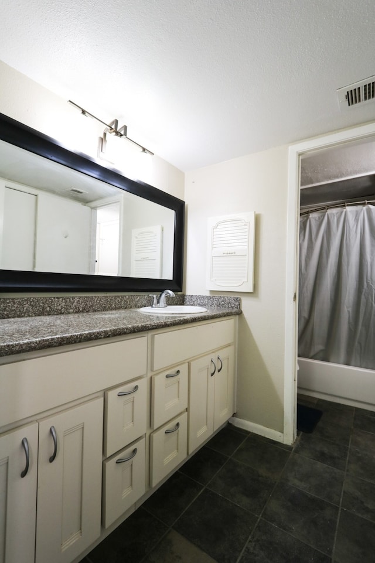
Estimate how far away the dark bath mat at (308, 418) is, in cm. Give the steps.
Edge pixels: (309, 406), (309, 433)
Actual span ≈ 21.5 cm
Span in pixels = 433 − 406 = 27 px
Focal length ≈ 250 px
Depth = focal length × actual span / span in pixels = 250 × 21.5 / 27 = 199.1 cm
